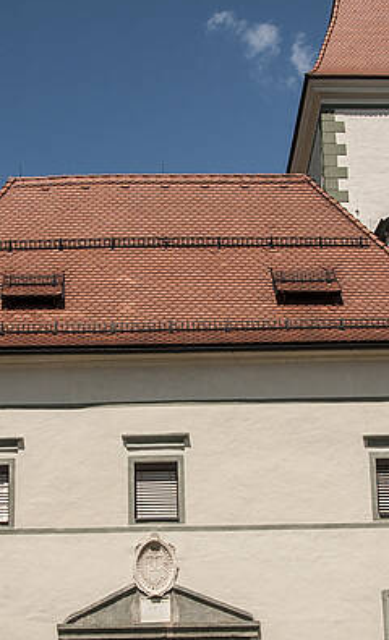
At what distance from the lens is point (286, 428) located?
75.0 ft

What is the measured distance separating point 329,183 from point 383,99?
9.11 feet

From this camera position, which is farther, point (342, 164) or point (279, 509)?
point (342, 164)

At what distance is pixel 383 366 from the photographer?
23.3 meters

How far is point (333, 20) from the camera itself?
3699 cm

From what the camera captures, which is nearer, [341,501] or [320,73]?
[341,501]

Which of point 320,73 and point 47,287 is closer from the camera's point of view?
point 47,287

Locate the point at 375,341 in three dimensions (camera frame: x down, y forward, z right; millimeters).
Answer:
(353, 23035, 3018)

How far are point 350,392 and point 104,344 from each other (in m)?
4.20

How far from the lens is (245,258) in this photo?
84.6 feet

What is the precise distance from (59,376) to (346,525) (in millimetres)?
5351

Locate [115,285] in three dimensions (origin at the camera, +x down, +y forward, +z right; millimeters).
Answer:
(-609, 24791, -1411)

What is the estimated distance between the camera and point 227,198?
2808 cm

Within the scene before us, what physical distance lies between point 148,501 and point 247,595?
2202 mm

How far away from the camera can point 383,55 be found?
35439mm

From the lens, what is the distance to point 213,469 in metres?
22.5

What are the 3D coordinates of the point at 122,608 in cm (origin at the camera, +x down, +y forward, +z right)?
(456, 2165, -114)

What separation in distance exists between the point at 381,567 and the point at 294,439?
2.53 m

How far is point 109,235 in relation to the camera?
2657 cm

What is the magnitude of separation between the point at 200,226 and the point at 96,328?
4548 millimetres

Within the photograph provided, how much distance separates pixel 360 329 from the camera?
2335 cm
